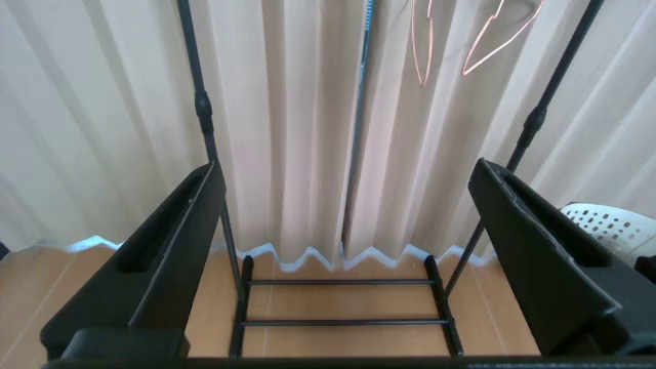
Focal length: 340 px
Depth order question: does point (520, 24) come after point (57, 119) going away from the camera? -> No
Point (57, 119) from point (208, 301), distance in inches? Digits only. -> 31.1
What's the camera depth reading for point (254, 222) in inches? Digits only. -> 51.2
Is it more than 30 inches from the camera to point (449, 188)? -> Yes
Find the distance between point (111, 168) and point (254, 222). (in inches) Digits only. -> 20.8
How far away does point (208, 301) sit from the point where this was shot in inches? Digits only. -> 50.7
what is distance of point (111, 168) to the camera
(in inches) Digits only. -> 45.6
